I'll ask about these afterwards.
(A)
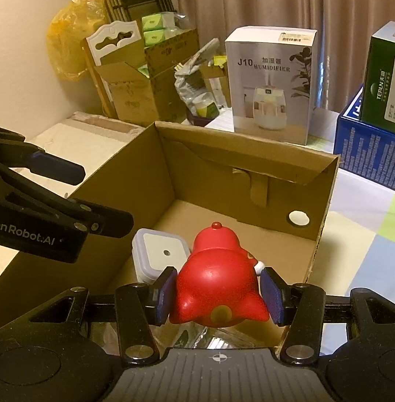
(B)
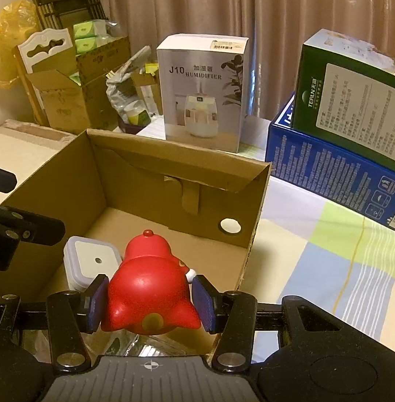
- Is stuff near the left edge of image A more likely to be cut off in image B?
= yes
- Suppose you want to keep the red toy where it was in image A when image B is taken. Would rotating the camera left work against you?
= no
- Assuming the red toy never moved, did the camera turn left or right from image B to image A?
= left
